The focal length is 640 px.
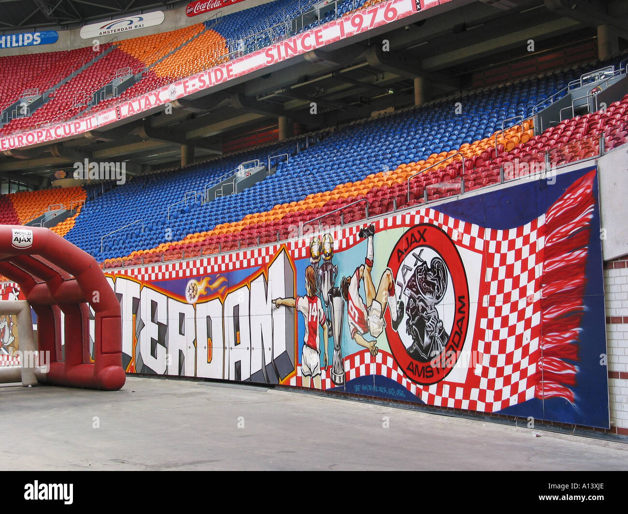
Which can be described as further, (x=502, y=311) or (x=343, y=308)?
(x=343, y=308)

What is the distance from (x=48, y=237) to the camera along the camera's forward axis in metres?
14.6

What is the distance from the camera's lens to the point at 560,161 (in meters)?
9.45

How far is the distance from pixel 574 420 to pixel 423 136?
1369 cm

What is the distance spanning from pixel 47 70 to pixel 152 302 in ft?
81.7

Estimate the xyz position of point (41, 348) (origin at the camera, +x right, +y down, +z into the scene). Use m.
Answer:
(-7.51, 2.51, 17.70)

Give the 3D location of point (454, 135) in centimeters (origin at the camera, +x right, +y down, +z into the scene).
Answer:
(425, -368, 1947)

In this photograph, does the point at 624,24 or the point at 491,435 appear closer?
the point at 491,435

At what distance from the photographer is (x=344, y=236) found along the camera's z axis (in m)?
14.0

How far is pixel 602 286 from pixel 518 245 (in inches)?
66.1

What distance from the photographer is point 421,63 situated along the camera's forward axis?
2477 centimetres

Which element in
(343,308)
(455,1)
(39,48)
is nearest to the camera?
(343,308)

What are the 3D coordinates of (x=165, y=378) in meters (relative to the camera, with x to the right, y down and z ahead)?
(-4.55, 3.72, 19.75)

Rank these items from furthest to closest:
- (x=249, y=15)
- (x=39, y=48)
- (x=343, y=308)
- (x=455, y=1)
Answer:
1. (x=39, y=48)
2. (x=249, y=15)
3. (x=455, y=1)
4. (x=343, y=308)

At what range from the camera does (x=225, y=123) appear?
108 ft

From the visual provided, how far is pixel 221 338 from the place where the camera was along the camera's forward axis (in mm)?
17672

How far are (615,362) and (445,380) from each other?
3282 millimetres

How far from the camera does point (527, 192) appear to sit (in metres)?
9.88

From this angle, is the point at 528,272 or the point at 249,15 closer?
the point at 528,272

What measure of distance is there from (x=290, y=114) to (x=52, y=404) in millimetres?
19822

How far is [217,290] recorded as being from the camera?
709 inches

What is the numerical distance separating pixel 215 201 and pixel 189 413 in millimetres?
14711
